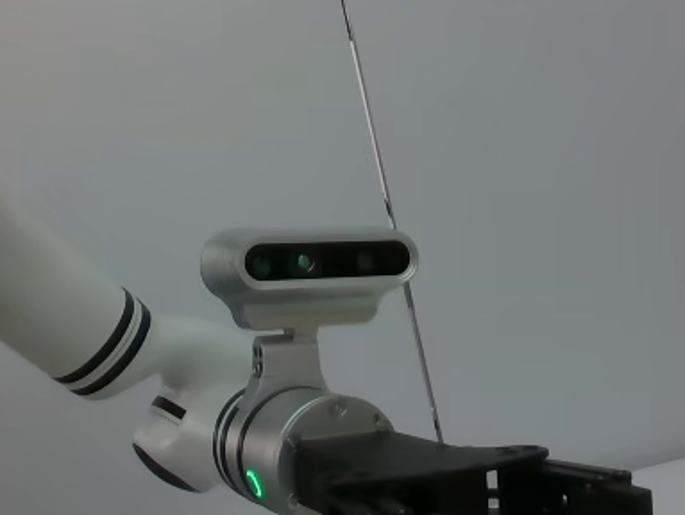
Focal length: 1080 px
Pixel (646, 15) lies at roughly 87.5 cm from the camera.
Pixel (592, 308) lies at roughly 88.9 cm from the camera.
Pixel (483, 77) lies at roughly 87.2 cm from the camera.
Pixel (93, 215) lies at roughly 85.9 cm from the camera.
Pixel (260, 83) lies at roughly 86.4 cm from the camera.
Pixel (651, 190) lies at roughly 88.4 cm from the camera.
